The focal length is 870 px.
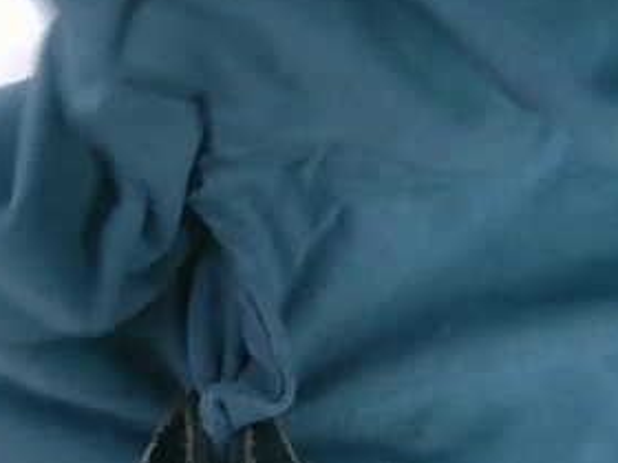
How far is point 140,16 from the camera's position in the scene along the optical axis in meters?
0.132

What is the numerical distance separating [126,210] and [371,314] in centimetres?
4.4

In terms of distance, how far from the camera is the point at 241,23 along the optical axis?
0.132m

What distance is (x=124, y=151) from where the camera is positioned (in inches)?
5.39

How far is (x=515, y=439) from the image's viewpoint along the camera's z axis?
15.7cm

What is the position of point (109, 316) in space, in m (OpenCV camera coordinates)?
(-0.033, 0.014, 0.142)

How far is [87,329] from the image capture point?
141 millimetres

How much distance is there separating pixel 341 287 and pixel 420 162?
0.024 meters

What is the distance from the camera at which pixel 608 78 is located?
13.6 centimetres

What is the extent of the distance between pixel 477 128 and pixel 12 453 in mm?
96

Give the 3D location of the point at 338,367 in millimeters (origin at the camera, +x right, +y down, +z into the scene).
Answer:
(5, 23, 145)

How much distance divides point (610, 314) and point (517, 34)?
0.054m

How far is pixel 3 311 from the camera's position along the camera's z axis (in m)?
0.141

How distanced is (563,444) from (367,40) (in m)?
0.082

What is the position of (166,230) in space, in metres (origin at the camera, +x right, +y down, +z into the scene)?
(-0.023, 0.000, 0.140)

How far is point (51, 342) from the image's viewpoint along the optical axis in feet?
0.476

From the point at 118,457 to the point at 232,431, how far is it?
3.2 centimetres

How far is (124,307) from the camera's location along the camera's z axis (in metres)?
0.143
